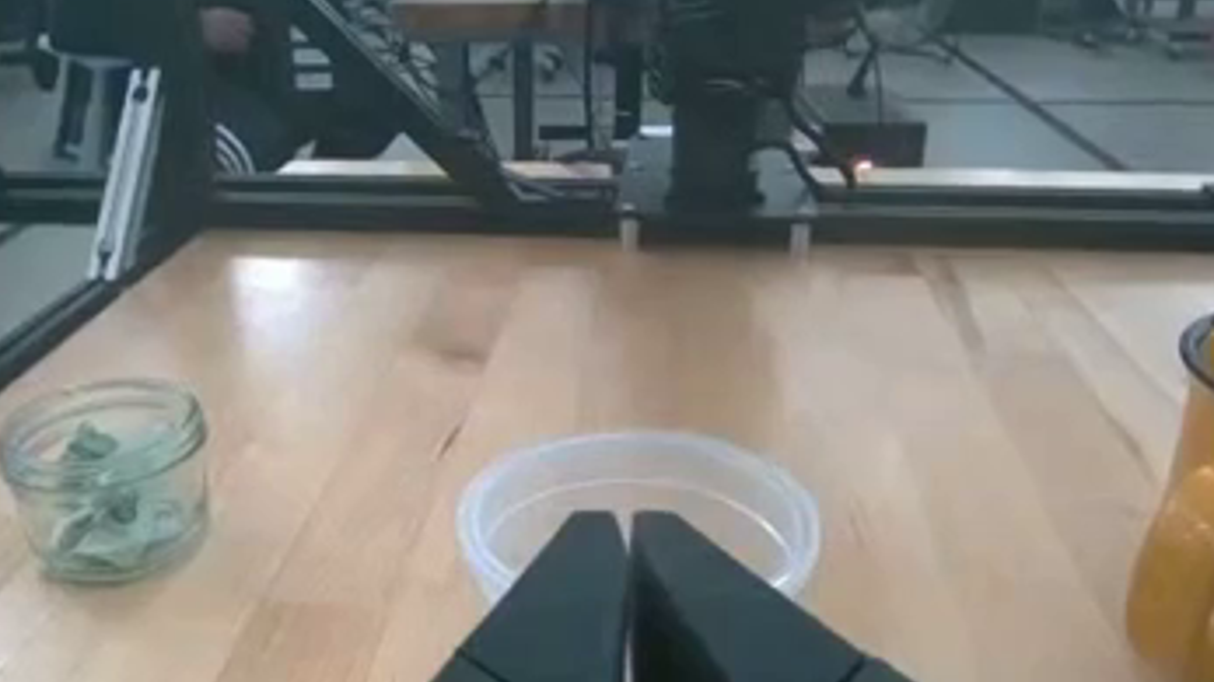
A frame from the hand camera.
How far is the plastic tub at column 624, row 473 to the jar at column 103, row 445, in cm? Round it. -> 19 cm.
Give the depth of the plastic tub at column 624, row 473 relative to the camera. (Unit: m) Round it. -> 0.38 m.
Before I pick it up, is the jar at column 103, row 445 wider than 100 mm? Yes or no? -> No.
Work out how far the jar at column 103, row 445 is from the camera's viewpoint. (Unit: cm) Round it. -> 42 cm.
